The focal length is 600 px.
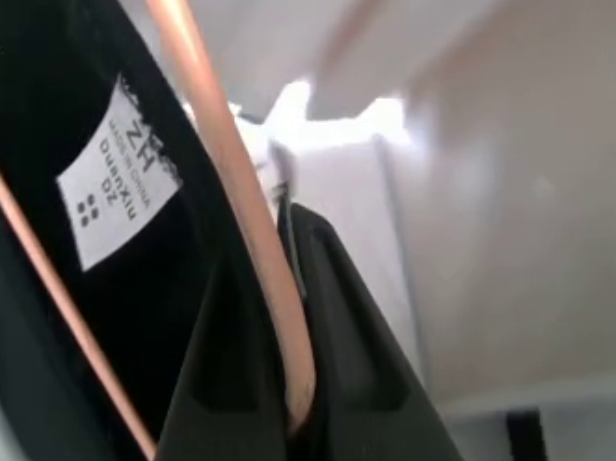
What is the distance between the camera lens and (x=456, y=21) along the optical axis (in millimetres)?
1140

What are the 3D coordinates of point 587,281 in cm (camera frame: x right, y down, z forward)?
(47.8, 8.9, 111.7)

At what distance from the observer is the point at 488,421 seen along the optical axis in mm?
1263

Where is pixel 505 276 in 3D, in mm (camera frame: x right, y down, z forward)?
(377, 89, 1236)

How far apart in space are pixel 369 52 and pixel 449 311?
56.1cm

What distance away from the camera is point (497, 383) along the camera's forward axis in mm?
1223

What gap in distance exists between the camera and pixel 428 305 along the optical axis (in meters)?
1.369

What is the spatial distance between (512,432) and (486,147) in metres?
0.569

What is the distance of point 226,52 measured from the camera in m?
1.126

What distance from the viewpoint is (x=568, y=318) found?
1.137 metres

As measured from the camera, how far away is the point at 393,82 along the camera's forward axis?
4.238 ft

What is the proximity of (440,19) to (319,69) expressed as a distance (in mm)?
242

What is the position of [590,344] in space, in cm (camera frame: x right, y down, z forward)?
(48.0, 19.8, 110.5)

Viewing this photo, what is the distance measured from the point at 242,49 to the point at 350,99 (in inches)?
11.39

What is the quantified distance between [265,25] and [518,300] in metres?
0.704

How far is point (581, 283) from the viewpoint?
1125mm

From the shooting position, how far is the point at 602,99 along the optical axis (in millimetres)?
1112

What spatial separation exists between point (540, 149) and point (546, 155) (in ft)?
0.049
